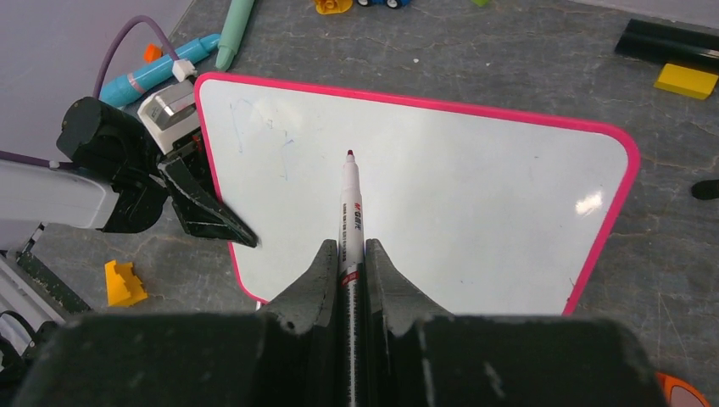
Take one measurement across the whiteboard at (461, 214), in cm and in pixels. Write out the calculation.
Real size ≈ 34.2 cm
Endpoints: (215, 183), (608, 233)
Apparent size = √((608 − 215)² + (233 − 183)²) = 396 px
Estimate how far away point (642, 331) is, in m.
0.364
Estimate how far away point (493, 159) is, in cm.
25.5
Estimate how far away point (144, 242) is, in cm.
56.6
